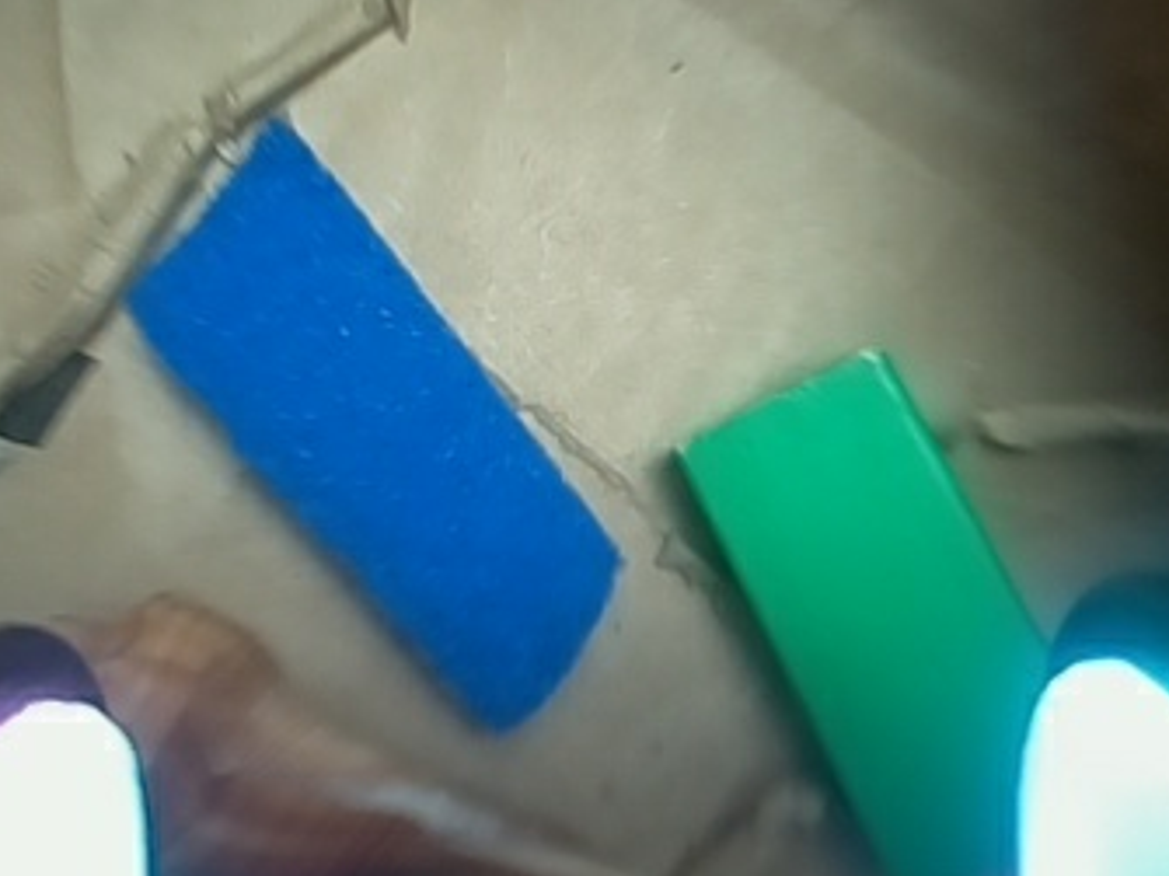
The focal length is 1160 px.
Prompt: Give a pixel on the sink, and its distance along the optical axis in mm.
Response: not visible

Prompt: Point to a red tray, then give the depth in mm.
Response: red tray not visible

Prompt: please estimate depth for the green block at (870, 595)
Response: around 141 millimetres

Prompt: depth of the blue slab at (378, 420)
Response: around 136 millimetres

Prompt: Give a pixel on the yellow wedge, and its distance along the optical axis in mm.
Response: no yellow wedge in view

